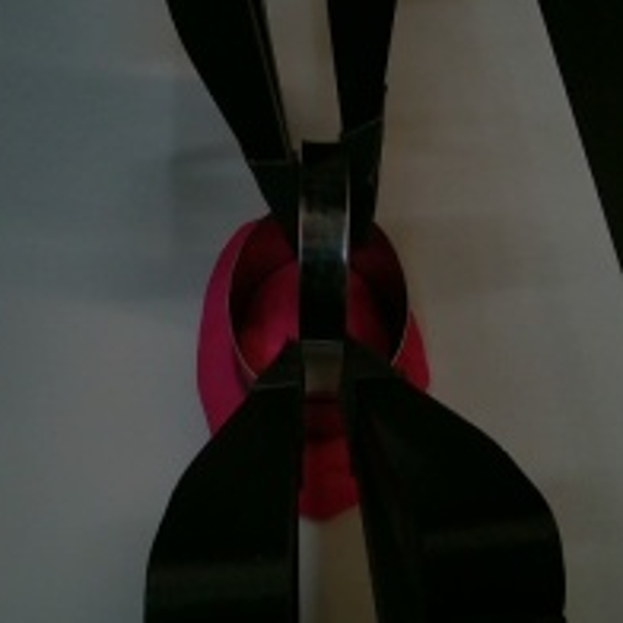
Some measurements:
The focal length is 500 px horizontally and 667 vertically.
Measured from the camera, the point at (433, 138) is 17.1 cm away.
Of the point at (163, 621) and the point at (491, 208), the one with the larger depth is the point at (491, 208).
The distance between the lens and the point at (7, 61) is 17.7 cm.
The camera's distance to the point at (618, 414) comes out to 14.6 cm.
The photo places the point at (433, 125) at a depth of 17.2 cm.
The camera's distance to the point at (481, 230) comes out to 16.2 cm.
